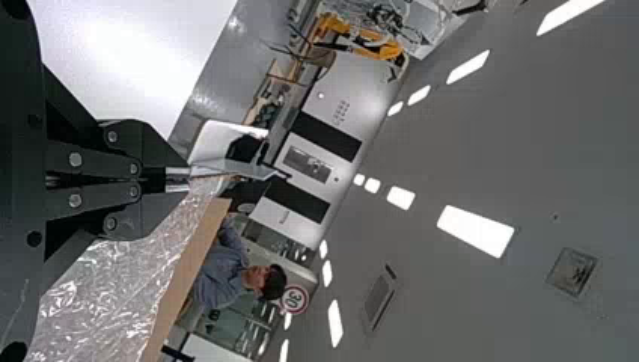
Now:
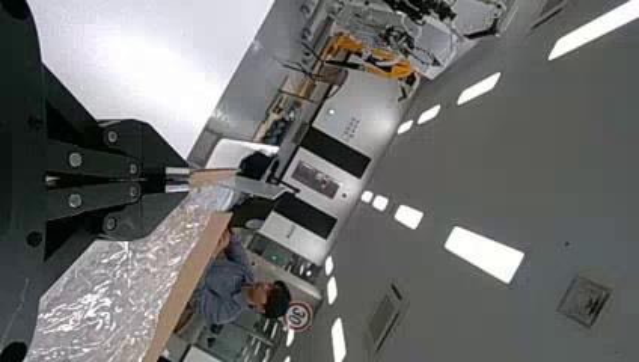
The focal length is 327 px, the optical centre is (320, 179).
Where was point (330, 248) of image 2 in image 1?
[324, 232]
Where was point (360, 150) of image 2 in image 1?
[351, 133]
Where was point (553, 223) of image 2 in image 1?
[542, 198]
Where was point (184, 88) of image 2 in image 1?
[160, 59]
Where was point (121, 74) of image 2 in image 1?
[87, 39]
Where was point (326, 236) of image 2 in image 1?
[320, 220]
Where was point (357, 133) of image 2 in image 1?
[348, 116]
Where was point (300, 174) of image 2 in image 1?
[292, 159]
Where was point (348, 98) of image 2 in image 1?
[337, 81]
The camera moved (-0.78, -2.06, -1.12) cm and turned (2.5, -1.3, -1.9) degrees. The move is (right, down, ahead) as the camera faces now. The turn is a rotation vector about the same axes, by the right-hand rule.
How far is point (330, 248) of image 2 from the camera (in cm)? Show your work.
Same point in image 1: (324, 232)
Lens distortion: small
Without the rotation = (324, 232) rotated by (-2.5, 1.3, 1.9) degrees = (329, 247)
Shift in x = 329 - 330 = -1 px, too small to triangulate
Depth ≈ 899.6 cm
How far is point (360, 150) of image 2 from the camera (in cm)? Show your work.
Same point in image 1: (351, 133)
Lens distortion: small
Without the rotation = (351, 133) rotated by (-2.5, 1.3, 1.9) degrees = (360, 149)
Shift in y = 149 - 150 = -1 px, too small to triangulate
Depth ≈ 876.4 cm
